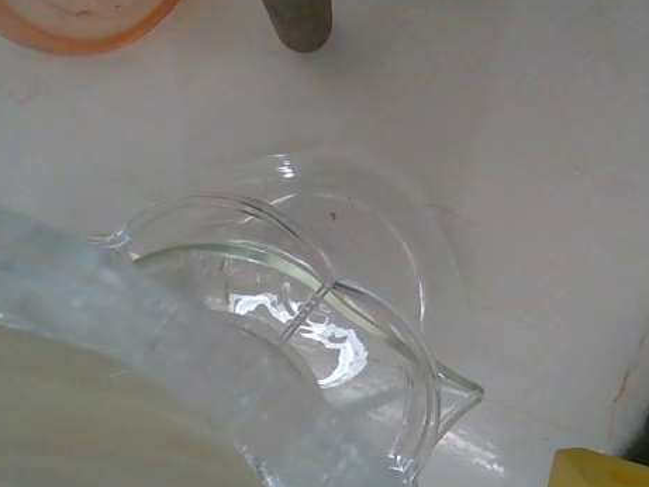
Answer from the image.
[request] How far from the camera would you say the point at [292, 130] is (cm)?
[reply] 21.6 cm
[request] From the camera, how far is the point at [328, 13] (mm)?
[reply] 171 mm
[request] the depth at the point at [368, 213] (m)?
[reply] 0.215 m
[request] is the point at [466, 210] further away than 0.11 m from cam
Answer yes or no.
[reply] Yes
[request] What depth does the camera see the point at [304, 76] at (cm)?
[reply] 21.2 cm
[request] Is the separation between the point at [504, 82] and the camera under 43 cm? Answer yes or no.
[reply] Yes
